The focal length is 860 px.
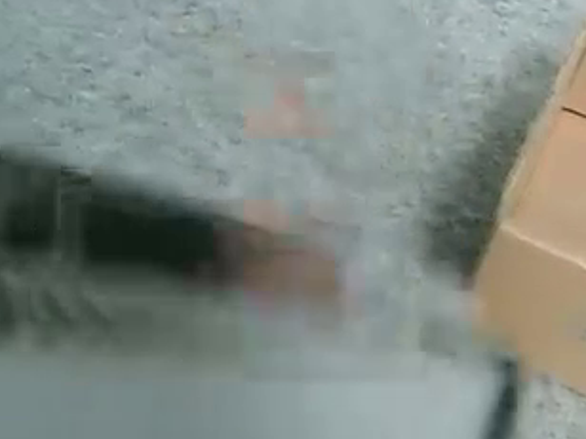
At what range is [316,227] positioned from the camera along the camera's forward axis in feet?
0.986

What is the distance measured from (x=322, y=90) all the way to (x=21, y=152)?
124 millimetres

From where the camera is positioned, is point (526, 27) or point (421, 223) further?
point (526, 27)

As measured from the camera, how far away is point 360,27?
40.2cm

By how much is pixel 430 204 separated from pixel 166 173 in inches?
3.84

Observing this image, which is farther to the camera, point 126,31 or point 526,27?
point 526,27

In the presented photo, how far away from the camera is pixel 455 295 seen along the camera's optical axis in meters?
0.272

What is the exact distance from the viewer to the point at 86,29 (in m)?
0.366

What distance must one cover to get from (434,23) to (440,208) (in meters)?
0.132

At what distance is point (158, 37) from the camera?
369mm

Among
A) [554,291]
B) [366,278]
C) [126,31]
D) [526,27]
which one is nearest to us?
[554,291]

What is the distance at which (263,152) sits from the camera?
32.5 centimetres

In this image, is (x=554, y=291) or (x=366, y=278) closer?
(x=554, y=291)

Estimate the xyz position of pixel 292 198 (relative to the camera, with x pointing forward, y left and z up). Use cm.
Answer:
(30.9, 0.0, 0.7)

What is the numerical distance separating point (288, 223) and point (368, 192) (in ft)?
0.118

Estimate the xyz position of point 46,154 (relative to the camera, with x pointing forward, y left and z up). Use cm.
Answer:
(30.6, 8.6, 2.2)

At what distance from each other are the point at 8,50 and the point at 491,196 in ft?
0.647

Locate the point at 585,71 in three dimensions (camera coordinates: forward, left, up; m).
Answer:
(0.353, -0.120, 0.061)

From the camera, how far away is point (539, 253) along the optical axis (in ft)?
0.761

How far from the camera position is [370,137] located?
1.122ft

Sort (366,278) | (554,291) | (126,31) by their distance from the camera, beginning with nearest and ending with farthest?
(554,291) → (366,278) → (126,31)

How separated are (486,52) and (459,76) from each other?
2.9 centimetres

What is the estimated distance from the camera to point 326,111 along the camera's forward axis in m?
0.351
